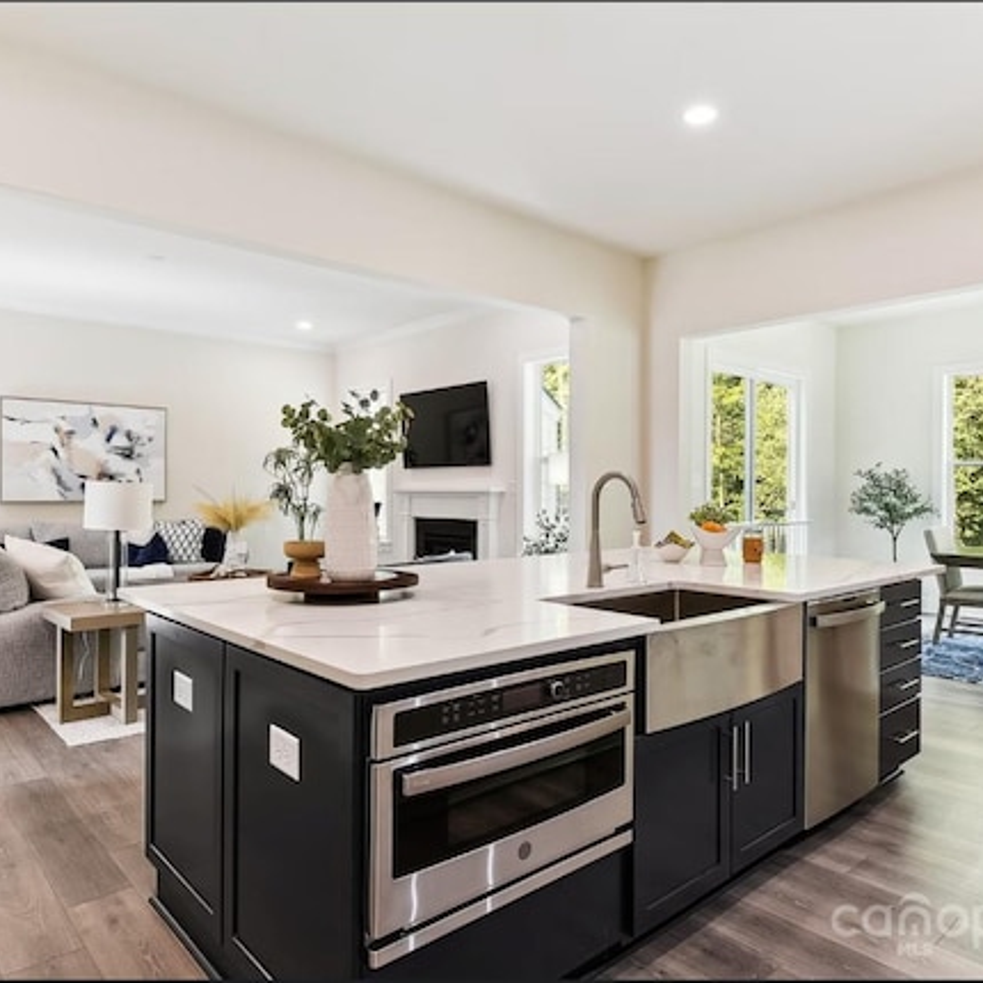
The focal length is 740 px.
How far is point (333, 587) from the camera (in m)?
1.949
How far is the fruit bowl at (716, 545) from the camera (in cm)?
301.0
